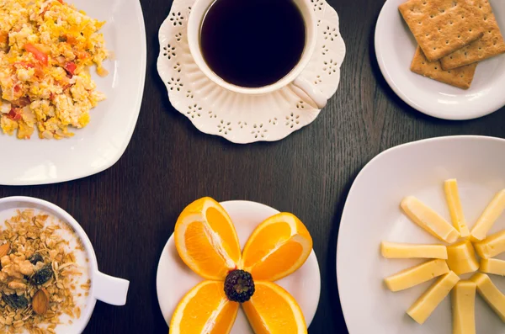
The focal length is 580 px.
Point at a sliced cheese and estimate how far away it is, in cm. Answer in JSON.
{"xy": [412, 251], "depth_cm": 47.8}
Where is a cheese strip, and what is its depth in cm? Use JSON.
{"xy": [416, 275], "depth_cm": 47.9}
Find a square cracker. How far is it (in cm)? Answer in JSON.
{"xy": [441, 74], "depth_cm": 49.4}
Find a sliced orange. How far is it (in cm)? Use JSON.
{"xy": [207, 239], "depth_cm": 44.9}
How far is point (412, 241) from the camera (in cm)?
49.4
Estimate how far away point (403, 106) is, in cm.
50.3
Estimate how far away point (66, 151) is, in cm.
48.0
